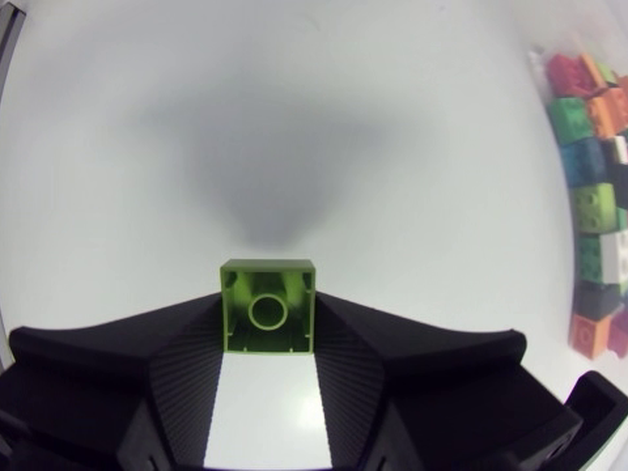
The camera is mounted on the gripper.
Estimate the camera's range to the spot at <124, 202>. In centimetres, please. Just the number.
15.3
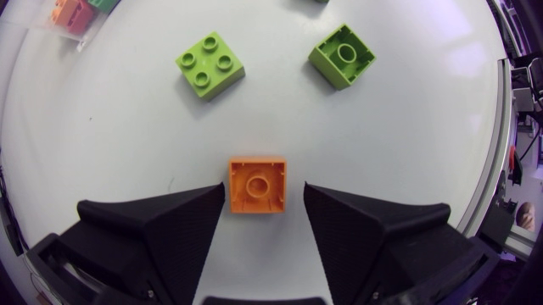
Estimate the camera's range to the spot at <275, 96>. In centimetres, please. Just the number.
12.5
